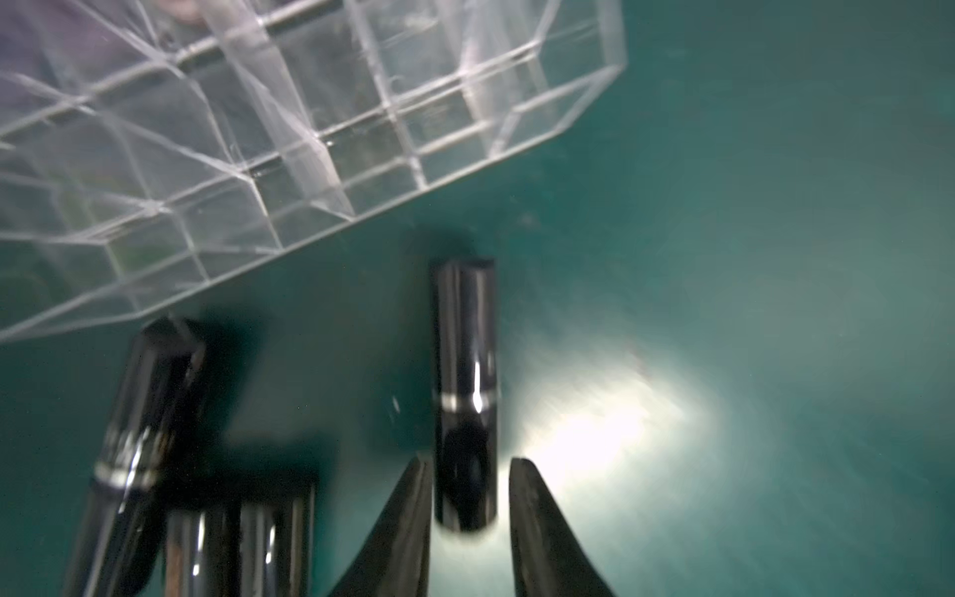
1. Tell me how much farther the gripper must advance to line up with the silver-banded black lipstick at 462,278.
1.5cm.
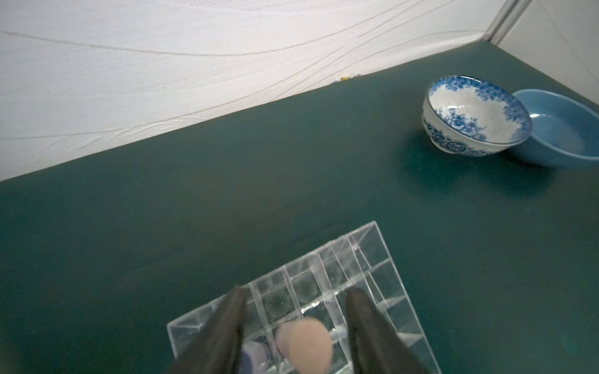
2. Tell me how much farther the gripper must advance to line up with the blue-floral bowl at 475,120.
21.0cm.
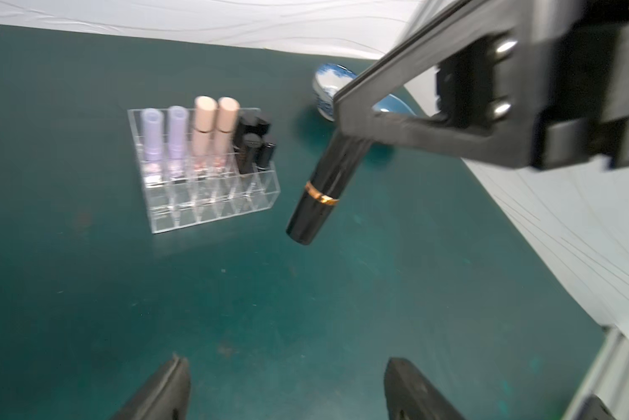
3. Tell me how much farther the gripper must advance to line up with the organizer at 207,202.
24.1cm.
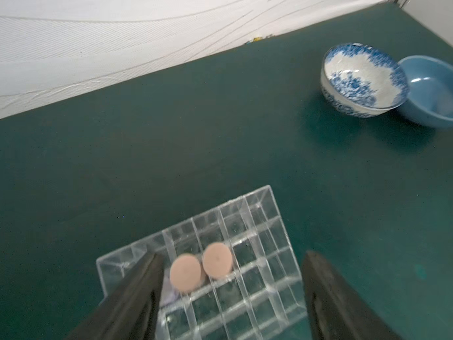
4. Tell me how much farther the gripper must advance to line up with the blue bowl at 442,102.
25.3cm.
